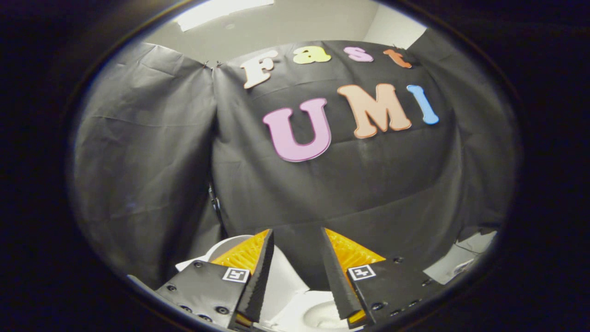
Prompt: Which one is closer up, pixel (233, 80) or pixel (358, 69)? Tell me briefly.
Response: That would be pixel (358, 69).

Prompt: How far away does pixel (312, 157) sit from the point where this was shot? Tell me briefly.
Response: Roughly 64.1 cm from the viewpoint.

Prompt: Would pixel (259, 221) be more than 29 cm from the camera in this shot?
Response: Yes.

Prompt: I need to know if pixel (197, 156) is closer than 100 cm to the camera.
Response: Yes.

